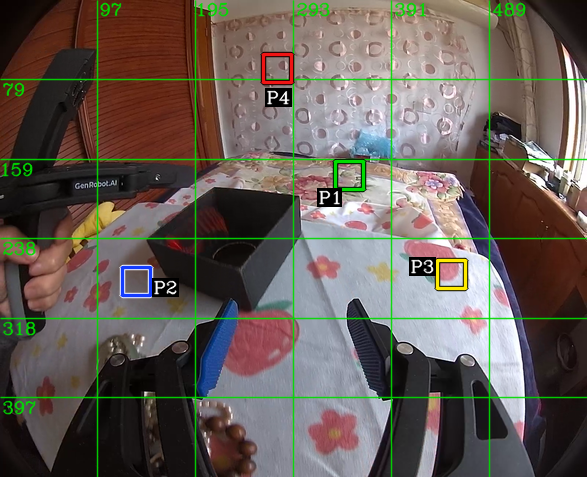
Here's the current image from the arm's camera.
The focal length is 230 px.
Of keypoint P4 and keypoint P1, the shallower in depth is keypoint P1.
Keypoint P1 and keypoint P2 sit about 1.13 m from each other.
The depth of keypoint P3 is 0.22 m.
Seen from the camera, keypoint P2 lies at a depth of 0.24 m.
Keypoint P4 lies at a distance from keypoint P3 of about 2.13 m.
